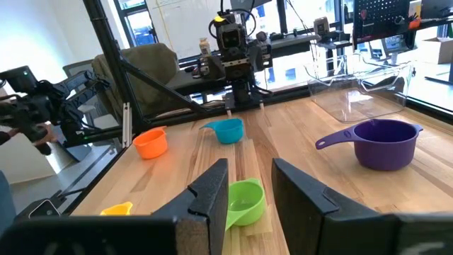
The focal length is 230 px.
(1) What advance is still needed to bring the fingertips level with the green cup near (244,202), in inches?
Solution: Around 7.4 in to go.
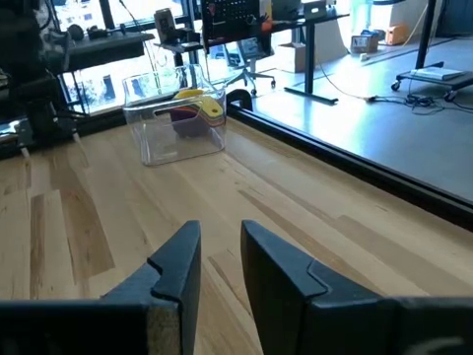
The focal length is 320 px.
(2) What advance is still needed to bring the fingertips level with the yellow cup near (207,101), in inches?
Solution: Around 17.3 in to go.
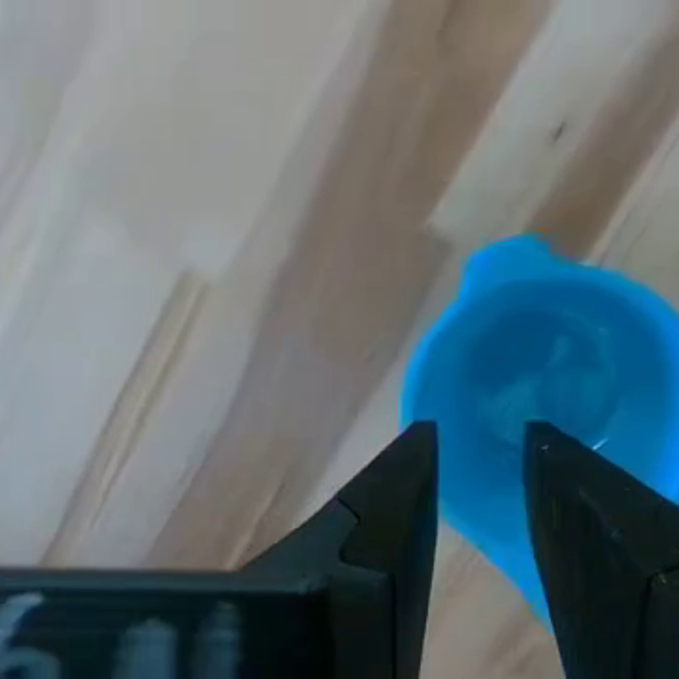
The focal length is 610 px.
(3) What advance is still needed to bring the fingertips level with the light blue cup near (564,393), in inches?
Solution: Around 2.5 in to go.
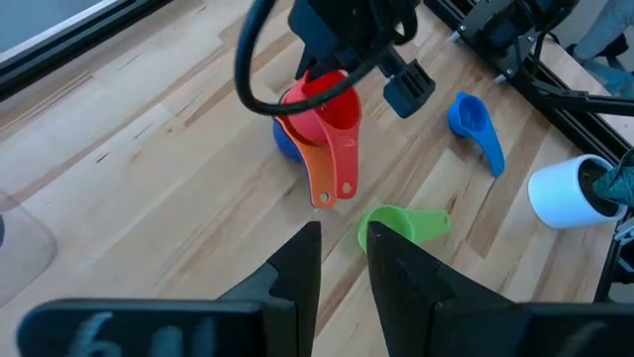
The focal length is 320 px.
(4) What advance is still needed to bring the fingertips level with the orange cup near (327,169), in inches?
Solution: Around 9.2 in to go.
